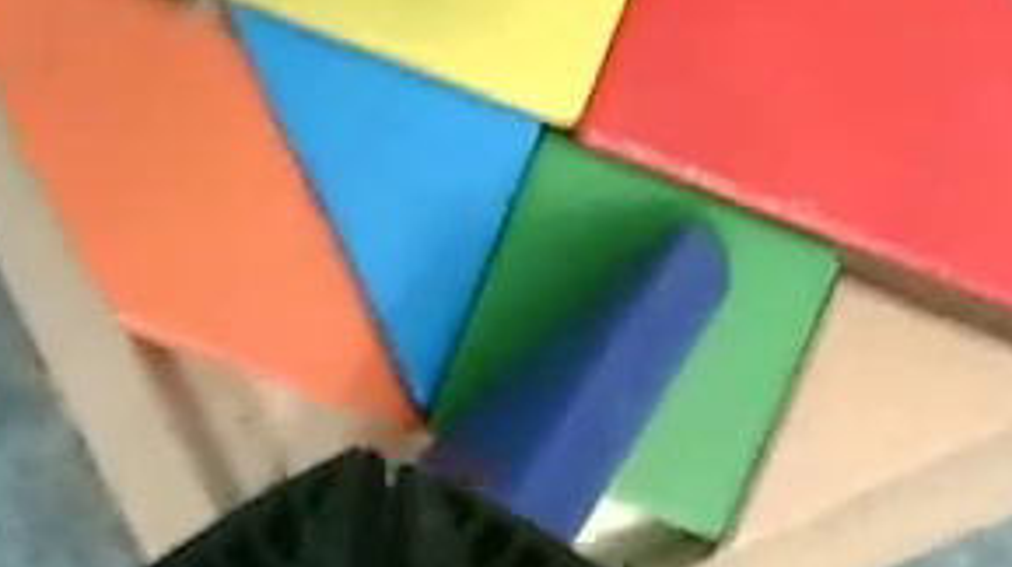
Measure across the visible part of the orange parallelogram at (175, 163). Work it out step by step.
True span ≈ 2.5 cm
Endpoints: (61, 221), (268, 118)
Span in the image = sqrt((268 - 61)^2 + (221 - 118)^2) = 231 px
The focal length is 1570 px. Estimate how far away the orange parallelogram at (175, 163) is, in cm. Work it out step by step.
Distance from the camera = focal length * true span / span in the image = 1570 * 2.5 / 231 = 17.0 cm
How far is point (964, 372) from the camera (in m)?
0.17
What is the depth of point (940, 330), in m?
0.17
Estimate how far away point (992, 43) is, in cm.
16.7
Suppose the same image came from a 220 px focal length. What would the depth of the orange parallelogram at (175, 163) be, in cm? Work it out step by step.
Distance from the camera = focal length * true span / span in the image = 220 * 2.5 / 231 = 2.4 cm
